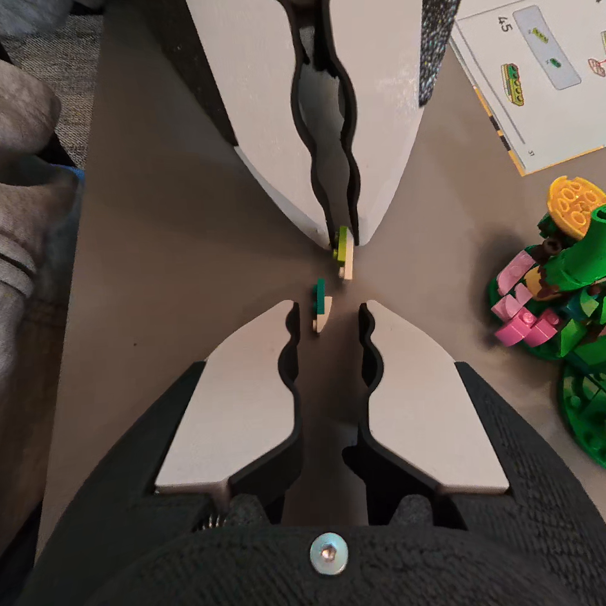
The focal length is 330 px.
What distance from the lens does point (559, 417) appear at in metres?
0.133

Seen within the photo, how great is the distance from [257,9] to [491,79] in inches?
5.79

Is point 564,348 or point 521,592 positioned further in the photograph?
point 564,348

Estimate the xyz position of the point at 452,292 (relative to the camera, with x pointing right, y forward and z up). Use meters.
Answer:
(0.071, 0.150, 0.004)

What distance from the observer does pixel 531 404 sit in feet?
0.443

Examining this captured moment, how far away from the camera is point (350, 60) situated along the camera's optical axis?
0.103 meters

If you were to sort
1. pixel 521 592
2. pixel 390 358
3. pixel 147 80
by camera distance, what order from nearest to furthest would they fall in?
1. pixel 521 592
2. pixel 390 358
3. pixel 147 80

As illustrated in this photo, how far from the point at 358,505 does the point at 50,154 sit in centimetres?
49.1

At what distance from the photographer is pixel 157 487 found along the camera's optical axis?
0.063 m

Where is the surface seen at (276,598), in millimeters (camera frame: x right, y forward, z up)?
(-4, 43, -41)

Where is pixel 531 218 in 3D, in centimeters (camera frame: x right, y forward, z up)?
(11.5, 15.9, 4.1)

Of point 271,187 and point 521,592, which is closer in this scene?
point 521,592

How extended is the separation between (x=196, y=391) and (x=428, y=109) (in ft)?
0.593

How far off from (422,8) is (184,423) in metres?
0.127

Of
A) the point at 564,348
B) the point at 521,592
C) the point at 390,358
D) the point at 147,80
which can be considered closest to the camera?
the point at 521,592

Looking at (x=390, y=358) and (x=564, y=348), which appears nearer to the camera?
(x=390, y=358)

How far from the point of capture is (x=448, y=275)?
152 millimetres

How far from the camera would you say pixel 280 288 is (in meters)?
0.153

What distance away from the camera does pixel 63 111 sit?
1.102 meters

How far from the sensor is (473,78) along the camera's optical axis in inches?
7.13

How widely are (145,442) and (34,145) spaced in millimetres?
198

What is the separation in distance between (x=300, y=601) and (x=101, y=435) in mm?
126

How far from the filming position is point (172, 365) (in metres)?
0.145
